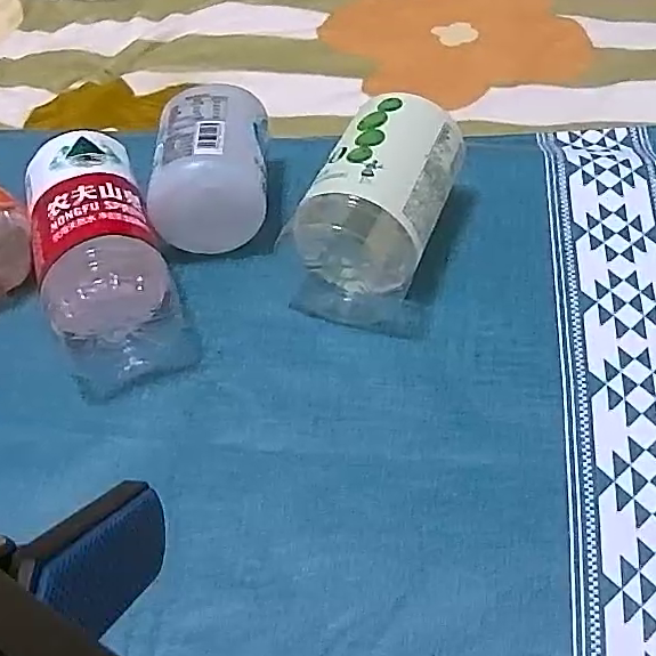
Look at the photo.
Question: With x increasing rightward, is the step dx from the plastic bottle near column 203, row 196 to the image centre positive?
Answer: yes

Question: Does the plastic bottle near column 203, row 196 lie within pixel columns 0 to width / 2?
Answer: yes

